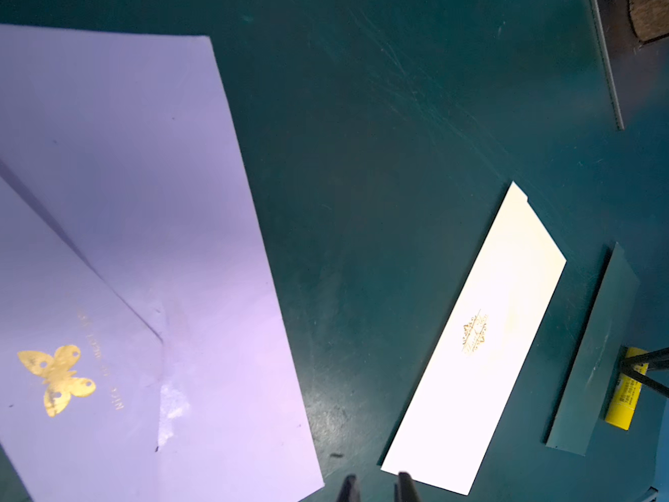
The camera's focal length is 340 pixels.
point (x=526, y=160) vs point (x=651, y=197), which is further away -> point (x=651, y=197)
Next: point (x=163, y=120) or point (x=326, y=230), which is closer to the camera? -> point (x=163, y=120)
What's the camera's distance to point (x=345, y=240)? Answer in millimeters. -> 191
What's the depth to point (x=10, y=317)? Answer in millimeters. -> 135
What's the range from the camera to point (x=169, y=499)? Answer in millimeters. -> 161
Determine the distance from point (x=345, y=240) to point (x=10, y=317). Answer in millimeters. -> 136
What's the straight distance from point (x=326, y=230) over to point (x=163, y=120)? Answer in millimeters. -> 82
